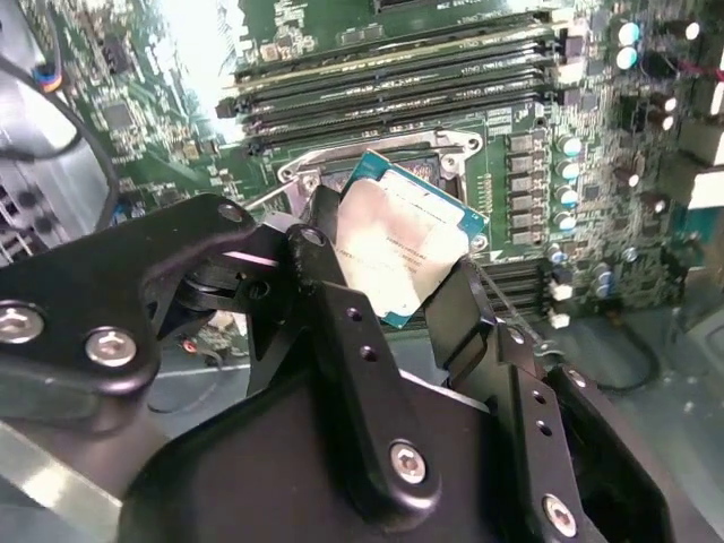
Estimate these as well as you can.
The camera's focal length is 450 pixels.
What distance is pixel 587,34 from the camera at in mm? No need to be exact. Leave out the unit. 191
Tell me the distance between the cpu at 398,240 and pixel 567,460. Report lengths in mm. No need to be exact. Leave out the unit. 83
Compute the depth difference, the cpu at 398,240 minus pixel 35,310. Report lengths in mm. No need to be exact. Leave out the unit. 86
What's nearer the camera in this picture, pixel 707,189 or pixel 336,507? pixel 336,507
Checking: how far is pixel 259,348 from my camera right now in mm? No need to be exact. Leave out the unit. 110
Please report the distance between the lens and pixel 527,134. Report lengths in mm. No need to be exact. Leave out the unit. 213
